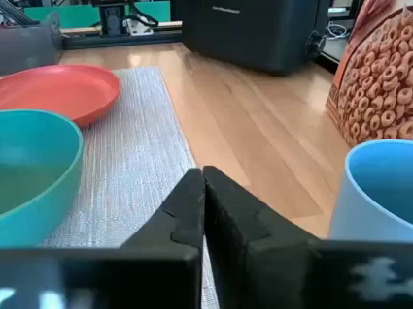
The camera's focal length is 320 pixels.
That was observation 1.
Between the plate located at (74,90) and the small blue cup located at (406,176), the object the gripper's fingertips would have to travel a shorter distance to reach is the small blue cup.
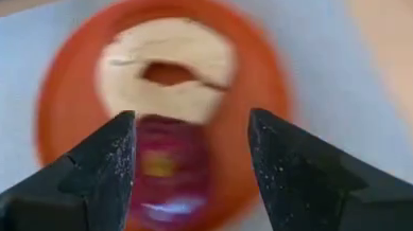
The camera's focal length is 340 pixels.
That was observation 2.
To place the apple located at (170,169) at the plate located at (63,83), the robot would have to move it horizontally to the left in the image.
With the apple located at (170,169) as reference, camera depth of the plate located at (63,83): farther.
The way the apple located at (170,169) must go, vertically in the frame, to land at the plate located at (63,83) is up.
